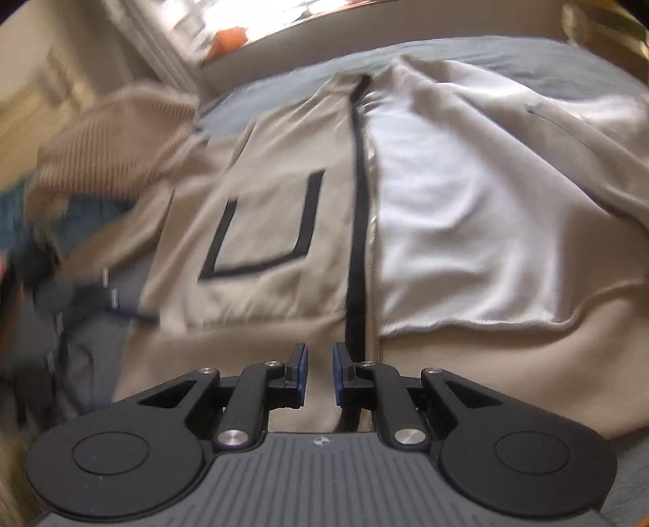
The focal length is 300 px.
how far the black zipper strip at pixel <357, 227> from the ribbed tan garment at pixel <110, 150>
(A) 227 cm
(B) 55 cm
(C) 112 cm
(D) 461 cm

(B) 55 cm

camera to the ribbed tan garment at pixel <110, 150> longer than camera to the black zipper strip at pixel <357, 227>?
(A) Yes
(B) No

(A) Yes

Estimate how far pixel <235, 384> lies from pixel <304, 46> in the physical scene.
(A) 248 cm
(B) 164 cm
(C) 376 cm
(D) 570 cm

(B) 164 cm

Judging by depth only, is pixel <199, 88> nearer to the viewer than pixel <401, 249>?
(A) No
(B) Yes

(A) No

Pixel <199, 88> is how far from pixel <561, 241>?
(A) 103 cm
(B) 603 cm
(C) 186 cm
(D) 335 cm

(C) 186 cm

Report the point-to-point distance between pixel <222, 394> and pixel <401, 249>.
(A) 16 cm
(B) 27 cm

(A) 16 cm

